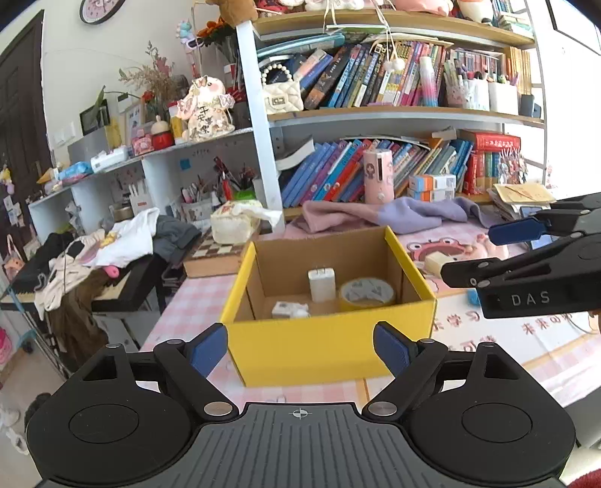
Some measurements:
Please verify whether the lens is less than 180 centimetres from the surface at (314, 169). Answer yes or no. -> Yes.
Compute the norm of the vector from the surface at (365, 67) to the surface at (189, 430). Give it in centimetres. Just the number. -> 86.0
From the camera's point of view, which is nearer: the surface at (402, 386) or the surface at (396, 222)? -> surface at (402, 386)
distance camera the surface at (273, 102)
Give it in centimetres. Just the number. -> 64.7
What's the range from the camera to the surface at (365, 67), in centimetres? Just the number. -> 64.9
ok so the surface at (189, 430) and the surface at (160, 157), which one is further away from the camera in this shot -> surface at (160, 157)
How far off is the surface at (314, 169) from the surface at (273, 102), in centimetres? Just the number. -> 23.7
